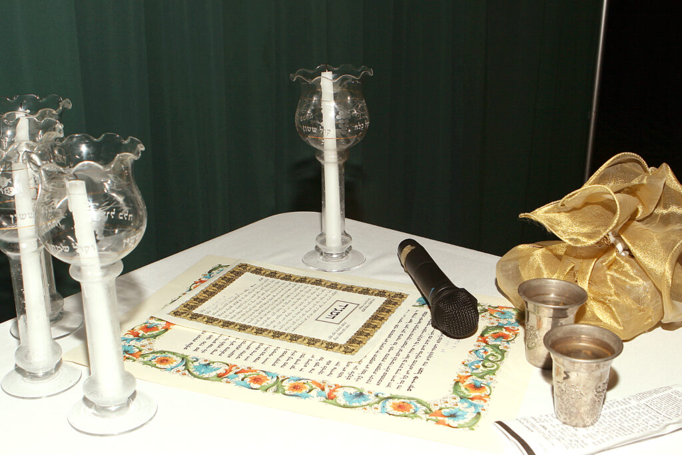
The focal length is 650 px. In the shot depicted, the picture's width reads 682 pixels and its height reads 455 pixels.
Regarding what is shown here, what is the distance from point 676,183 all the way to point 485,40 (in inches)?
68.9

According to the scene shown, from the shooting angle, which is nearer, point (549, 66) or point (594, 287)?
point (594, 287)

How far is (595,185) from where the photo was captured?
0.76 m

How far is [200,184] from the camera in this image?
1.72 m

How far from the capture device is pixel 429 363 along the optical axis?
28.8 inches

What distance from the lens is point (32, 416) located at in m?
0.65

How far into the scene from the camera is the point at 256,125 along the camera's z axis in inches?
71.5

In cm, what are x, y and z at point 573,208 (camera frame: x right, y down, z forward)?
(29, -2, 80)

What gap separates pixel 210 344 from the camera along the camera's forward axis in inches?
30.6

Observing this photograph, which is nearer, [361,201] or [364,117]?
[364,117]

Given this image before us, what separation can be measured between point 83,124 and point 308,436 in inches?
41.4

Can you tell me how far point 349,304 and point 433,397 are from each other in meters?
0.23

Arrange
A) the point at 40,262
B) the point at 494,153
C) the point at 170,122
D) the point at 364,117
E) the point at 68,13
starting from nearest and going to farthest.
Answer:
1. the point at 40,262
2. the point at 364,117
3. the point at 68,13
4. the point at 170,122
5. the point at 494,153

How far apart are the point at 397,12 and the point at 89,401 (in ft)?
5.93

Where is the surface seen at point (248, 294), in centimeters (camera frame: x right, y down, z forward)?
(-13, 9, 91)

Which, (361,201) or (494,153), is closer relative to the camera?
(361,201)

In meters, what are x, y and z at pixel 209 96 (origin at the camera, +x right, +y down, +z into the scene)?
(-0.34, -0.34, 1.69)

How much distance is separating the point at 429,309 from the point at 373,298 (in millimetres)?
83

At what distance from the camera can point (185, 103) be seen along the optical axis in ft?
5.37

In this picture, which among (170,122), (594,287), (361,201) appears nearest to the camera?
(594,287)

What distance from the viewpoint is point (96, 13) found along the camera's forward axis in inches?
55.3

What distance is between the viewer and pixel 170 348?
0.77 meters

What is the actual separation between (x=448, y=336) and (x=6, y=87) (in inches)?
39.9
